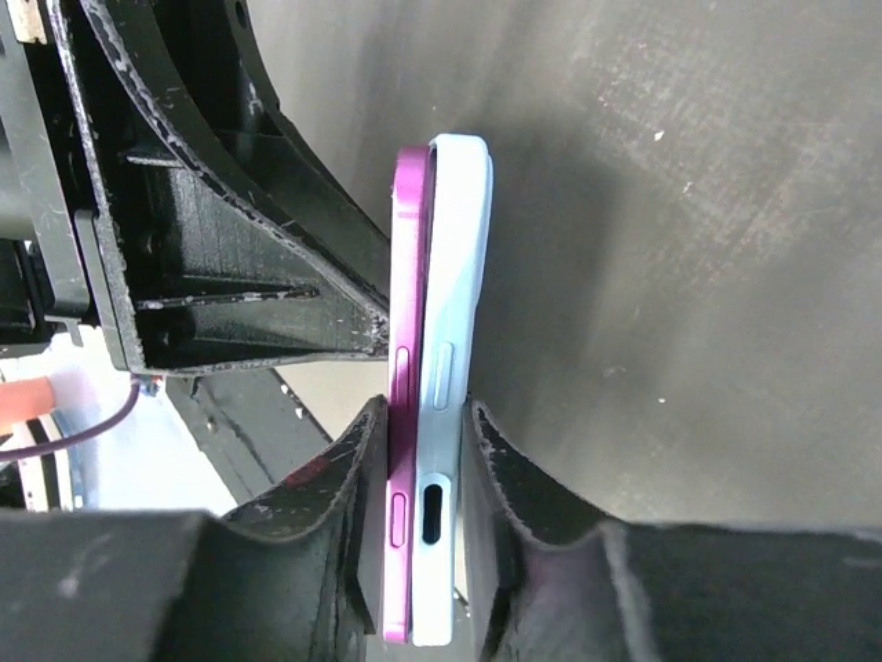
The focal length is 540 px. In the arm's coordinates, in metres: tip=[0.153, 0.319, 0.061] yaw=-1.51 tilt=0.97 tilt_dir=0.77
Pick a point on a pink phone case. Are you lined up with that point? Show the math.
Pink phone case: pixel (415, 178)
Where the gripper would land if it went straight down: (528, 375)
Error right in the picture ≈ 0.014 m, ignoring height (the point only appears left of the landing spot because of the viewpoint)
Error up in the picture ≈ 0.059 m
Picture right, in the arm's axes = (cos(yaw), sin(yaw)) = (cos(-1.51), sin(-1.51)) = (0.061, -0.998)
Picture up, in the arm's axes = (-sin(yaw), cos(yaw)) = (0.998, 0.061)
Move = error right × picture right + error up × picture up = 0.014 × (0.061, -0.998) + 0.059 × (0.998, 0.061) = (0.060, -0.010) m
Goal = tip + move = (0.153, 0.319) + (0.060, -0.010) = (0.213, 0.309) m
Length of the move = √(0.060² + (-0.010)²) = 0.061 m
Lined up (within 0.02 m)? 0.061 ≥ 0.02, so no
